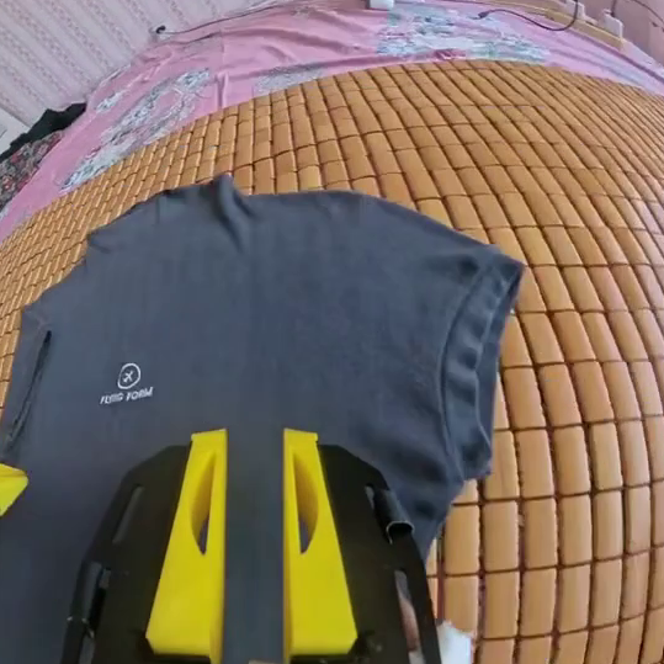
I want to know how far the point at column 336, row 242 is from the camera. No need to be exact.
About 303 millimeters from the camera.
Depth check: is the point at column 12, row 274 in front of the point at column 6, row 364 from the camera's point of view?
Nope
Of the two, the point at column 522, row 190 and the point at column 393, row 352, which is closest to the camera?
I'd say the point at column 393, row 352.
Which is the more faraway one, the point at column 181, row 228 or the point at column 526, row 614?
The farther one is the point at column 181, row 228.
